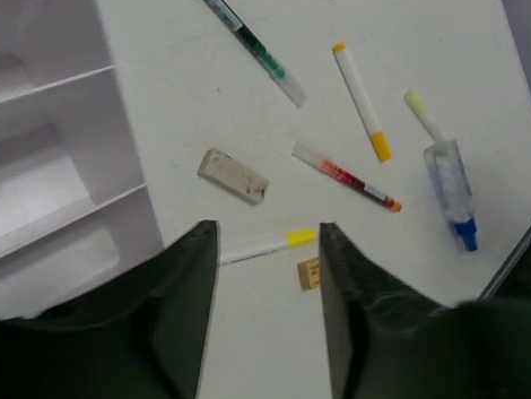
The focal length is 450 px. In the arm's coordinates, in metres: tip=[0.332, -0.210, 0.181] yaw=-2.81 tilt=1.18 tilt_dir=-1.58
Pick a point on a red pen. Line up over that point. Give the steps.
Red pen: pixel (312, 157)
Where the gripper would land: (132, 241)
Error right in the image: about 0.166 m
Error up in the image: about 0.079 m
Image right, in the arm's axes = (cos(yaw), sin(yaw)) = (cos(-2.81), sin(-2.81)) = (-0.946, -0.326)
Image up, in the arm's axes = (-sin(yaw), cos(yaw)) = (0.326, -0.946)
Move = error right * image right + error up * image up = 0.166 * (-0.946, -0.326) + 0.079 * (0.326, -0.946) = (-0.131, -0.129) m
Target = tip + move = (0.332, -0.210) + (-0.131, -0.129) = (0.201, -0.339) m
Length of the move = sqrt((-0.131)^2 + (-0.129)^2) = 0.184 m
Lined up before moving (within 0.02 m)? 0.184 >= 0.02, so no
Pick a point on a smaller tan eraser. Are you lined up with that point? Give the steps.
Smaller tan eraser: pixel (219, 168)
Where the gripper would land: (132, 241)
Error right in the image: about 0.071 m
Error up in the image: about 0.055 m
Image right, in the arm's axes = (cos(yaw), sin(yaw)) = (cos(-2.81), sin(-2.81)) = (-0.946, -0.326)
Image up, in the arm's axes = (-sin(yaw), cos(yaw)) = (0.326, -0.946)
Move = error right * image right + error up * image up = 0.071 * (-0.946, -0.326) + 0.055 * (0.326, -0.946) = (-0.049, -0.075) m
Target = tip + move = (0.332, -0.210) + (-0.049, -0.075) = (0.283, -0.285) m
Length of the move = sqrt((-0.049)^2 + (-0.075)^2) = 0.090 m
Lined up (within 0.02 m)? 0.090 >= 0.02, so no
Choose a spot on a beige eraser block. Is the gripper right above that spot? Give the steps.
Beige eraser block: pixel (310, 267)
Where the gripper would land: (132, 241)
Error right in the image: about 0.160 m
Error up in the image: about -0.015 m
Image right, in the arm's axes = (cos(yaw), sin(yaw)) = (cos(-2.81), sin(-2.81)) = (-0.946, -0.326)
Image up, in the arm's axes = (-sin(yaw), cos(yaw)) = (0.326, -0.946)
Move = error right * image right + error up * image up = 0.160 * (-0.946, -0.326) + (-0.015) * (0.326, -0.946) = (-0.156, -0.038) m
Target = tip + move = (0.332, -0.210) + (-0.156, -0.038) = (0.176, -0.248) m
Length of the move = sqrt((-0.156)^2 + (-0.038)^2) = 0.161 m
Lined up (within 0.02 m)? 0.161 >= 0.02, so no
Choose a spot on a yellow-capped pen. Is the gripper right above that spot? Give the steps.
Yellow-capped pen: pixel (342, 55)
Where the gripper would land: (132, 241)
Error right in the image: about 0.196 m
Error up in the image: about 0.180 m
Image right, in the arm's axes = (cos(yaw), sin(yaw)) = (cos(-2.81), sin(-2.81)) = (-0.946, -0.326)
Image up, in the arm's axes = (-sin(yaw), cos(yaw)) = (0.326, -0.946)
Move = error right * image right + error up * image up = 0.196 * (-0.946, -0.326) + 0.180 * (0.326, -0.946) = (-0.127, -0.234) m
Target = tip + move = (0.332, -0.210) + (-0.127, -0.234) = (0.205, -0.444) m
Length of the move = sqrt((-0.127)^2 + (-0.234)^2) = 0.266 m
Lined up (within 0.02 m)? 0.266 >= 0.02, so no
